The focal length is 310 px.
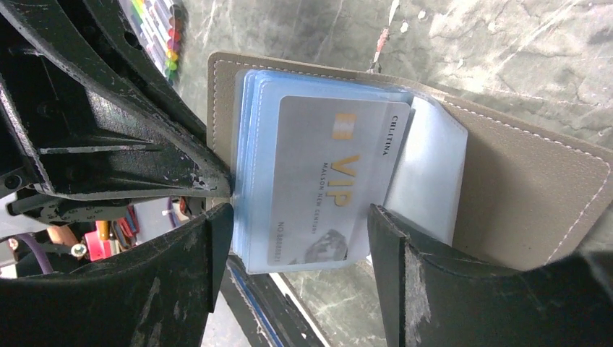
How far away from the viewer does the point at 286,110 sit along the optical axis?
0.368 ft

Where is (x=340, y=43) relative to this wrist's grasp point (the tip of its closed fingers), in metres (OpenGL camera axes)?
(0.020, 0.086, -0.015)

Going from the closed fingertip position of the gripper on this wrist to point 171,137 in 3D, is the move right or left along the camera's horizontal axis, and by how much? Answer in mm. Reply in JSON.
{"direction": "left", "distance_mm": 53}

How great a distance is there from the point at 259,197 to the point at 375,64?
0.083 metres

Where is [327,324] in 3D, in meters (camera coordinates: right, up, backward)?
(0.011, -0.106, -0.217)

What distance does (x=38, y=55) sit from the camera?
123mm

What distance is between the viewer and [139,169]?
0.144 meters

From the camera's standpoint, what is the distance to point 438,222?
120 mm

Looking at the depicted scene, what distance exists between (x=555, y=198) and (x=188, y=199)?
1.176 ft

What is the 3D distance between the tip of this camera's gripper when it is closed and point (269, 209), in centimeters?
2.3

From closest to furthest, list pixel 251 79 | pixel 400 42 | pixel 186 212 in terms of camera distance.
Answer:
pixel 251 79, pixel 400 42, pixel 186 212

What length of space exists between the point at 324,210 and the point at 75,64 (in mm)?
111

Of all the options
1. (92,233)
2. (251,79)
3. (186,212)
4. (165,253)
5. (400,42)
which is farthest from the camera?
(92,233)

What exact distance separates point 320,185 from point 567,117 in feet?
0.282

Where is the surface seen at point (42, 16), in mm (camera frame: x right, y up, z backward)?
(-97, 56, -111)

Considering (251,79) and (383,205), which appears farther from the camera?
(383,205)

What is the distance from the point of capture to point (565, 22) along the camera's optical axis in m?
0.094

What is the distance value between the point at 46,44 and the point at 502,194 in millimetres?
173

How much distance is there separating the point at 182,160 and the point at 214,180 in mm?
16

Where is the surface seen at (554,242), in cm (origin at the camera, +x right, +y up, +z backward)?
(8.2, -2.4, -10.5)

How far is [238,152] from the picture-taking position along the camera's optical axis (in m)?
0.132

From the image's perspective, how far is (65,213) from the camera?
29.8 centimetres

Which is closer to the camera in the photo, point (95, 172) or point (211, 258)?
point (211, 258)

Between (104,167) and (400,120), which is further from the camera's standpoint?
(104,167)

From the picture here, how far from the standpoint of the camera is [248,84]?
0.117m

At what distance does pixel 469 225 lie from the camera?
127 mm

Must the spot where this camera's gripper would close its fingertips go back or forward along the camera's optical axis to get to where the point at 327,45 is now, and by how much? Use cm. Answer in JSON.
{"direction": "forward", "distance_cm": 2.2}
